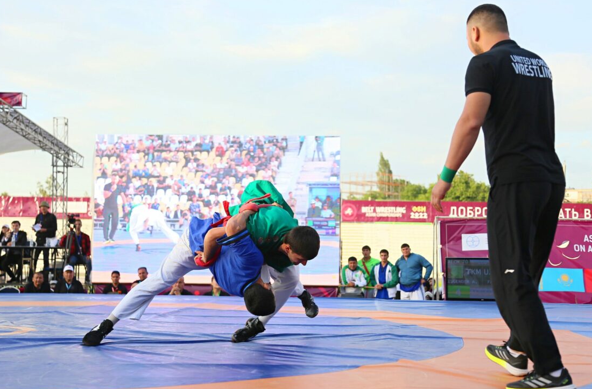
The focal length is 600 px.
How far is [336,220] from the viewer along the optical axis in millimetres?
12077

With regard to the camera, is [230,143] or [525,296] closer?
[525,296]

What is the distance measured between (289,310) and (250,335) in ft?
7.74

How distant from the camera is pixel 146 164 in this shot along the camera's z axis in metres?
12.3

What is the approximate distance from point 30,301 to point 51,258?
855cm

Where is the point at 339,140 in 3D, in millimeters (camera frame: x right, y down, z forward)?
(882, -1088, 12108)

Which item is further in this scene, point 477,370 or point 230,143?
point 230,143

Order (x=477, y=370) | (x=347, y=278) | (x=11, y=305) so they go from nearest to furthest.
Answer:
(x=477, y=370)
(x=11, y=305)
(x=347, y=278)

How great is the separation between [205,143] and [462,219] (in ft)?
17.8

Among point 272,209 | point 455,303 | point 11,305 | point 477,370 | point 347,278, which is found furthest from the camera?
point 347,278

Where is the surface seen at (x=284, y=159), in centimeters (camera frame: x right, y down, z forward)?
(-24, -71, 1228)

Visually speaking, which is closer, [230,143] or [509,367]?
[509,367]

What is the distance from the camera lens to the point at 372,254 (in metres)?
24.9

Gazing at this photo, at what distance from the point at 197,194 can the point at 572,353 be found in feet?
31.4

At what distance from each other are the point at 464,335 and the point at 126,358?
249cm

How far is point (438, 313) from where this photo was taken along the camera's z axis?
20.8 ft

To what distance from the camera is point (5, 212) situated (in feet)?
94.5

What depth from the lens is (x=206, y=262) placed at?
369cm

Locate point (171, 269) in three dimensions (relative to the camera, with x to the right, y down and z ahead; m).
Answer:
(-0.81, 0.49, 3.93)

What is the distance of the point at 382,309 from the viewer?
21.8 feet

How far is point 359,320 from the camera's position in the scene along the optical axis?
5309 mm

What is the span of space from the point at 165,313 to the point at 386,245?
778 inches

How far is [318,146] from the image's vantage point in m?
12.2
